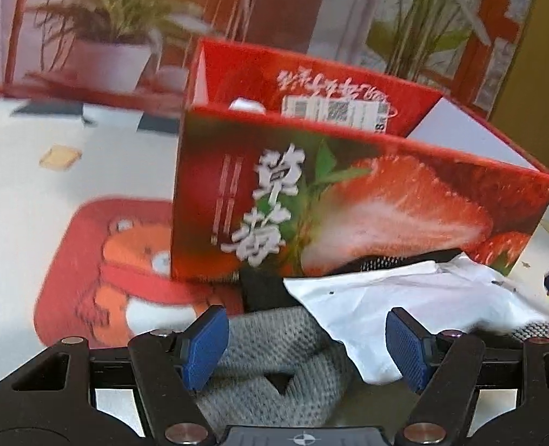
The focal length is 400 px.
Is the point at (242, 38) further away from the camera than the grey knitted cloth at pixel (275, 367)? yes
What distance is there between the grey knitted cloth at pixel (275, 367) and the point at (417, 175)? (in cm) 14.6
Depth comparison between the point at (38, 443) and the point at (202, 230): which is farther? point at (202, 230)
In terms of depth, which comes first from the camera: the point at (328, 149) or the point at (542, 41)? point at (328, 149)
Camera distance of the point at (260, 333)? (in cm) 20.2
I need the actual distance from the point at (260, 333) to the point at (328, 149), not the on-screen one. (in cm) 10.9
How far do you reckon the point at (202, 230) is from the point at (542, 41)? (in cm) 72.6
i need the depth for the point at (417, 175)
(in cm) 24.5
